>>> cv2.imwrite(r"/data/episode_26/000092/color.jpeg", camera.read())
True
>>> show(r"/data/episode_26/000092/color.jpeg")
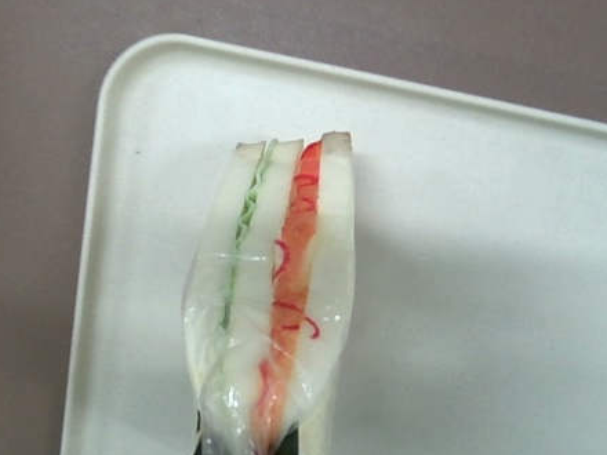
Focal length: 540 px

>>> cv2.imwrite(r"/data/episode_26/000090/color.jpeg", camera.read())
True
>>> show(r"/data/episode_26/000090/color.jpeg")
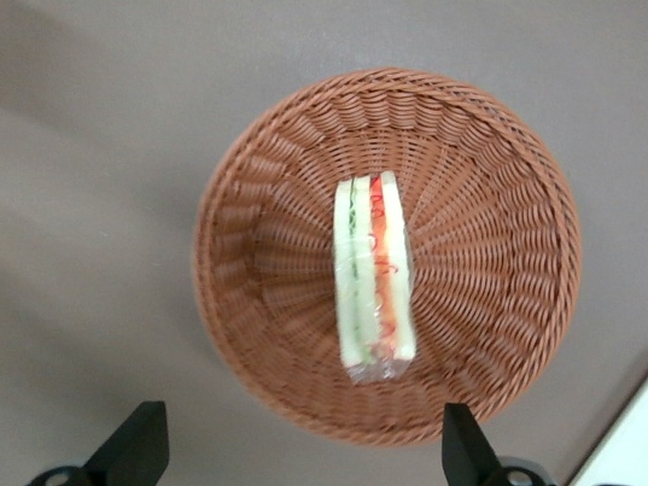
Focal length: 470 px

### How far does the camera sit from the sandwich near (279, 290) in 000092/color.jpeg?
14.2 centimeters

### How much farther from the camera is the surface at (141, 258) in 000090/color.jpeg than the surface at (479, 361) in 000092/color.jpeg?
17.1 centimeters

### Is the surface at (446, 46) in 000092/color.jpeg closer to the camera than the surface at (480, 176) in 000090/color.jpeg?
yes

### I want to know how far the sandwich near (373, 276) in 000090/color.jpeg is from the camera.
30.6 centimeters

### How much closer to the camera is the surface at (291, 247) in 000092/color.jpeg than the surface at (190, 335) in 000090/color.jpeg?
28.0 centimeters

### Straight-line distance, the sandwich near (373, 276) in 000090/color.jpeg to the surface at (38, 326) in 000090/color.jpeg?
33.3 centimeters

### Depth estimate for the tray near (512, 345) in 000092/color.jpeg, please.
25.0 centimeters

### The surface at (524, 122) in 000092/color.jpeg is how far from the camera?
23.4 centimeters

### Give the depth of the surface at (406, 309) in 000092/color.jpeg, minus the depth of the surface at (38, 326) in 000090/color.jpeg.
-19.3 centimeters

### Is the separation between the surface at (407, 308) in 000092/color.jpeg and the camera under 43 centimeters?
yes

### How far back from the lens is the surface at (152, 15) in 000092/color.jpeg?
23.7 centimeters

